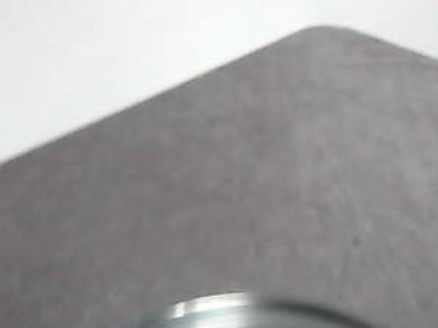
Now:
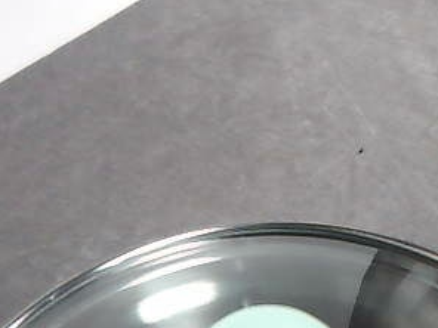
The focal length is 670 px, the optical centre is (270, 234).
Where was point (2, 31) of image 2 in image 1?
[62, 98]
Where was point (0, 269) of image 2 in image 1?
[37, 302]
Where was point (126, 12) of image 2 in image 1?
[168, 93]
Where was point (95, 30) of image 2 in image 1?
[140, 105]
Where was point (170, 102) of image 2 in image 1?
[198, 177]
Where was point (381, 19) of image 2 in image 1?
[387, 130]
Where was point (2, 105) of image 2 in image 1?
[52, 160]
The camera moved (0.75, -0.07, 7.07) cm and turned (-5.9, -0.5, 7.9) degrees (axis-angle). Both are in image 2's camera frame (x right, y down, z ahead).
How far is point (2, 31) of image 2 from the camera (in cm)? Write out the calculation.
Same point in image 1: (62, 98)
Lens distortion: small
With the camera's turn undone = (62, 98) rotated by (5.9, 0.5, -7.9) degrees = (42, 56)
Parallax in x = 42 - 2 = 40 px
Pixels from centre = 42 - 270 = -228 px
Depth = (focal length * move right - pixels from centre * move ahead) / parallax = (670 * 0.75 - (-228) * 7.07) / 40 = (502.5 - (-1611.96)) / 40 = 2114.46 / 40 = 52.9 cm
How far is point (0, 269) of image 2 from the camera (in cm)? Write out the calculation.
Same point in image 1: (37, 302)
Lens distortion: small
With the camera's turn undone = (37, 302) rotated by (5.9, 0.5, -7.9) degrees = (52, 263)
Parallax in x = 52 - 0 = 52 px
Pixels from centre = 52 - 270 = -218 px
Depth = (focal length * move right - pixels from centre * move ahead) / parallax = (670 * 0.75 - (-218) * 7.07) / 52 = (502.5 - (-1541.26)) / 52 = 2043.76 / 52 = 39.3 cm
